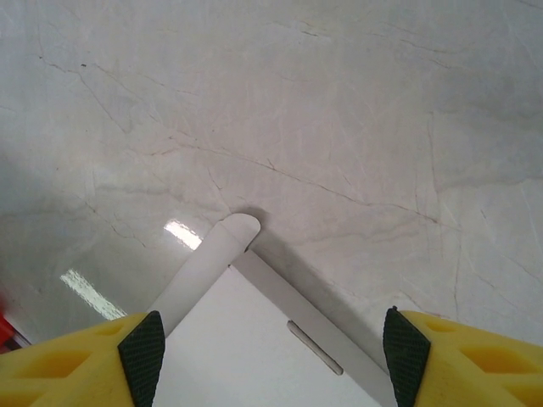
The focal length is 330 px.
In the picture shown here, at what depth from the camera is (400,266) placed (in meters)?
0.190

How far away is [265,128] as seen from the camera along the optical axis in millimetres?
205

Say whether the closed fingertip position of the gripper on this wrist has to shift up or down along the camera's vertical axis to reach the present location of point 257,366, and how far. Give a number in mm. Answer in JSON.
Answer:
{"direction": "down", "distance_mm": 60}

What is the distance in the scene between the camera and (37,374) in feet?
0.214

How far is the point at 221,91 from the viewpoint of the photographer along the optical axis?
21.1cm

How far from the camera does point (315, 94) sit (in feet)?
0.632

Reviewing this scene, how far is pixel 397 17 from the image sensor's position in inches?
6.87

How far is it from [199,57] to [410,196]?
0.506ft

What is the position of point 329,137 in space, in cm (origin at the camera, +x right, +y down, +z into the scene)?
(3.6, -3.9, 19.3)

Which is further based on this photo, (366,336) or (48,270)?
(48,270)

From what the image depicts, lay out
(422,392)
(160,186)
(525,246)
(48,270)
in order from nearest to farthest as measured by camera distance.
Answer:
(422,392) < (525,246) < (160,186) < (48,270)

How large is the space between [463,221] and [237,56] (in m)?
0.162

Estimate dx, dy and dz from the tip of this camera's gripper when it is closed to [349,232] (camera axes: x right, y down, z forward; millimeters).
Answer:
(47, -18, 104)

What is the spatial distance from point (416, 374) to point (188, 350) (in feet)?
0.553

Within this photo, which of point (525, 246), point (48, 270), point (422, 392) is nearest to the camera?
point (422, 392)

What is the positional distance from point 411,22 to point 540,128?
0.083 meters

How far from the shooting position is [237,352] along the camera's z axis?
0.198 metres

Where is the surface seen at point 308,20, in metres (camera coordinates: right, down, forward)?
(0.023, -0.105, 0.189)

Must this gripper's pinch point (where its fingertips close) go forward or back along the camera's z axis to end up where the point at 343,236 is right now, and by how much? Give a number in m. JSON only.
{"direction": "forward", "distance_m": 0.105}

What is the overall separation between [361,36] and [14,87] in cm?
26.8

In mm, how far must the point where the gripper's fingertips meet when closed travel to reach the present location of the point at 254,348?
113

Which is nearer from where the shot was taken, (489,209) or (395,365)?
(395,365)

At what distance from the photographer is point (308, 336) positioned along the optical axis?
184 millimetres

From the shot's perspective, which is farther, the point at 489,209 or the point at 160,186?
the point at 160,186

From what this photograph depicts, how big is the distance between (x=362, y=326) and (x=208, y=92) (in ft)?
0.574

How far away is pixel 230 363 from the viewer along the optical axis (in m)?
0.201

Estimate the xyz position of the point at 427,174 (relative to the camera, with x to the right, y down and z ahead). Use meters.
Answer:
(0.086, -0.016, 0.179)
